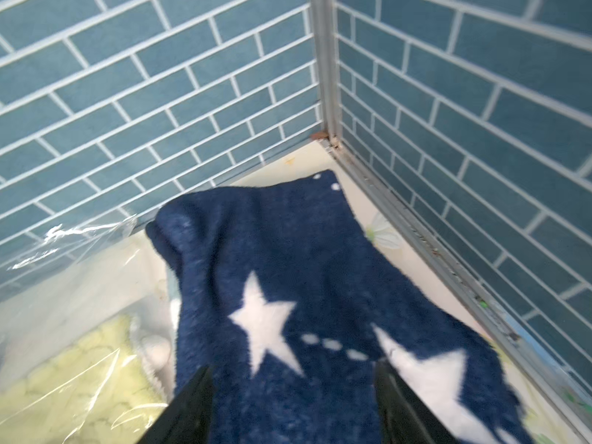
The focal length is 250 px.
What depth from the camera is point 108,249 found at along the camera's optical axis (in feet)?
1.662

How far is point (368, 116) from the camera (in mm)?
473

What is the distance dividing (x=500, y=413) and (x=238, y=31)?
1.693ft

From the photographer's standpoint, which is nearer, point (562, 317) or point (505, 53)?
point (505, 53)

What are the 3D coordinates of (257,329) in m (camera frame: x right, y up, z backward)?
(-0.032, -0.083, -0.202)

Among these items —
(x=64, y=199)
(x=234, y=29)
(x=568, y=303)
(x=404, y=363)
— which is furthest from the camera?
(x=64, y=199)

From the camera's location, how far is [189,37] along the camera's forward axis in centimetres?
38.0

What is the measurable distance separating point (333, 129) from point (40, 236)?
644 mm

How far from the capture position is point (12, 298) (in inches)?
19.15

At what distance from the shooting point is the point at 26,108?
1.134 ft

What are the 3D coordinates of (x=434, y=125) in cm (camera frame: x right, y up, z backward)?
(18.3, 11.8, -34.2)

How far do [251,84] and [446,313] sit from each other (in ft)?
1.482

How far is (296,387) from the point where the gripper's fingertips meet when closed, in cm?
9.5

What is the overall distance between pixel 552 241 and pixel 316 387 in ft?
0.904

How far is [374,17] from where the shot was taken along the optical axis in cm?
35.9

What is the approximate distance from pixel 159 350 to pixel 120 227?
294mm

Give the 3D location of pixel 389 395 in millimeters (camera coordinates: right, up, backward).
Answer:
(29, -51, -79)

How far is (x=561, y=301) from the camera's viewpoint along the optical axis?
11.17 inches

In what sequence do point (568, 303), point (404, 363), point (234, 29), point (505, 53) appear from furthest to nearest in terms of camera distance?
point (234, 29), point (568, 303), point (505, 53), point (404, 363)

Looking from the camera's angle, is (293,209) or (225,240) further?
(293,209)

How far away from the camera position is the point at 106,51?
34.7cm

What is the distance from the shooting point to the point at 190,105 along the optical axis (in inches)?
17.29

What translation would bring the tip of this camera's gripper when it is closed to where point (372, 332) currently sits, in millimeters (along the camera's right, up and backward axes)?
(63, -28, -102)

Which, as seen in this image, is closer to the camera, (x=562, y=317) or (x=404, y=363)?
(x=404, y=363)

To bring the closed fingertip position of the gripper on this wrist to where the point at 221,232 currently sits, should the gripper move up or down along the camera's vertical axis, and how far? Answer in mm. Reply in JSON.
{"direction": "up", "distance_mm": 42}

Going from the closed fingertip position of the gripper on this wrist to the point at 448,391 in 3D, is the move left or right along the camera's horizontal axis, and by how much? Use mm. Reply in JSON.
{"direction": "right", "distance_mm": 104}

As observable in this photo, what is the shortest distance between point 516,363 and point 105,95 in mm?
656
